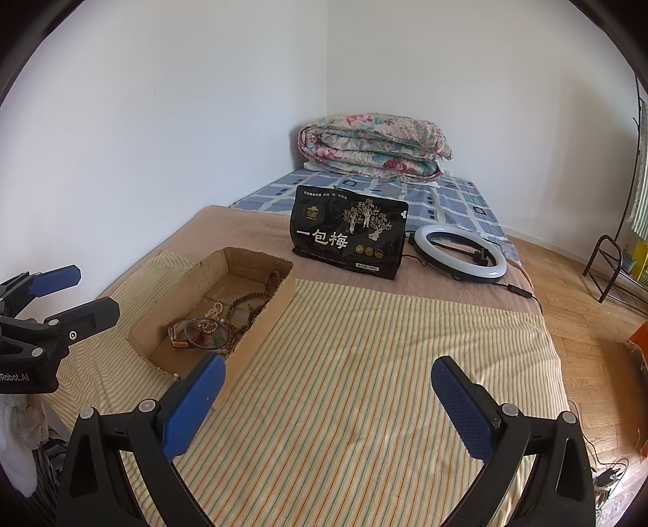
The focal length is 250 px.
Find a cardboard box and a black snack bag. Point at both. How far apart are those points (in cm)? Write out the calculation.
Cardboard box: pixel (230, 273), depth: about 47.6 cm
Black snack bag: pixel (340, 227), depth: about 48.5 cm
Offset across the image: about 23.8 cm
Depth offset = 48.5 - 47.6 = 0.9 cm
Distance = sqrt(offset across the image^2 + depth offset^2) = sqrt(23.8^2 + 0.9^2) = 23.8 cm
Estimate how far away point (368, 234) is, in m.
0.464
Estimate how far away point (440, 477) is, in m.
0.196
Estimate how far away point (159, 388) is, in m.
0.276
